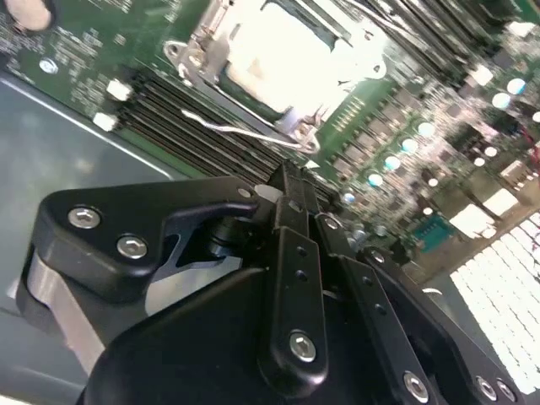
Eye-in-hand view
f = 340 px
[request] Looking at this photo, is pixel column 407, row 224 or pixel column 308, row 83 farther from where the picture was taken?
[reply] pixel column 407, row 224
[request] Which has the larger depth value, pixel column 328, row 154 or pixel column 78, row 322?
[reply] pixel column 328, row 154
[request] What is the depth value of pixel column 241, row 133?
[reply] 7.9 inches
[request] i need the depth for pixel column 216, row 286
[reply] 3.0 inches
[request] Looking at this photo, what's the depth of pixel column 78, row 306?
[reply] 2.5 inches
